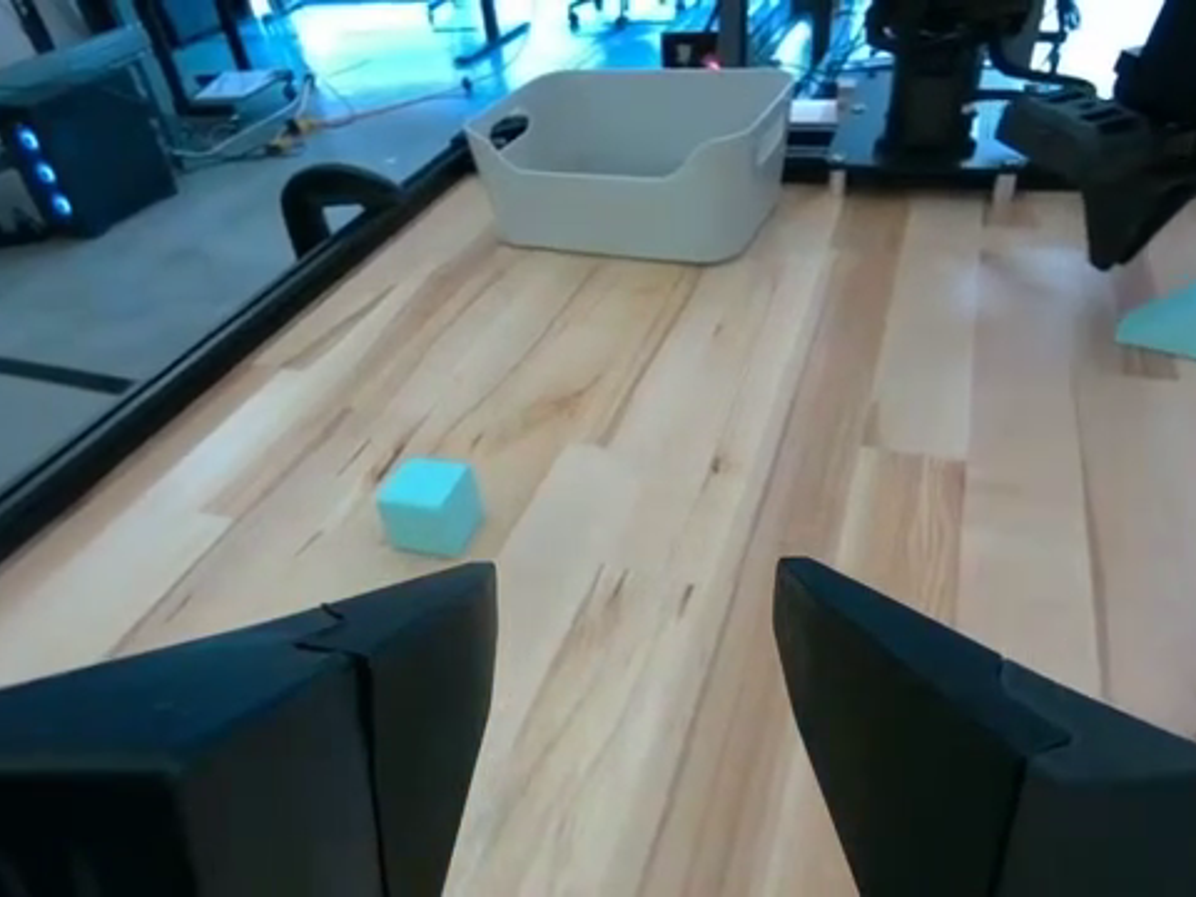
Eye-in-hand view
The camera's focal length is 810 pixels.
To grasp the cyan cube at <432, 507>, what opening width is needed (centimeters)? 4.4 centimeters
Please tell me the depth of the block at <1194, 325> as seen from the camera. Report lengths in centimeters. 40.0 centimeters
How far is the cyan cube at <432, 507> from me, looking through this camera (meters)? 0.326 meters
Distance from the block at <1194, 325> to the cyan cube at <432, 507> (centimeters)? 38.6 centimeters
